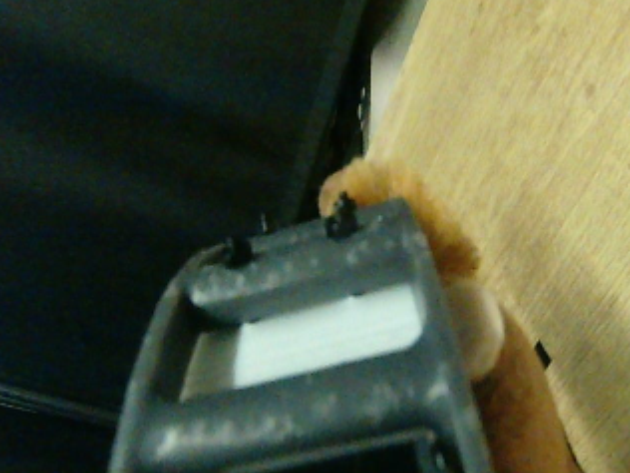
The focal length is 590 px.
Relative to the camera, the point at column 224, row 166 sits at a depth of 54 centimeters.
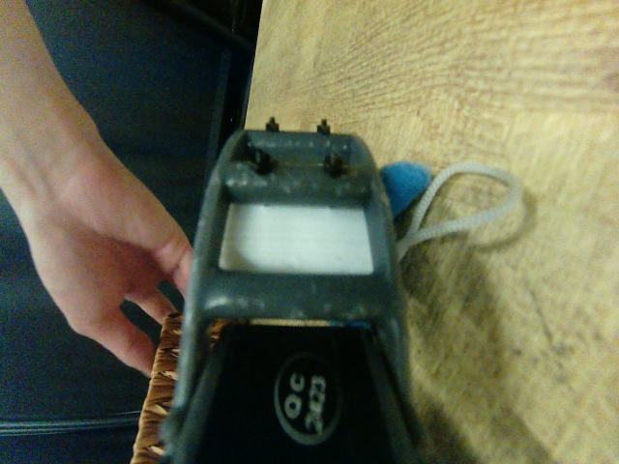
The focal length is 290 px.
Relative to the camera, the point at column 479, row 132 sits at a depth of 7 centimeters.
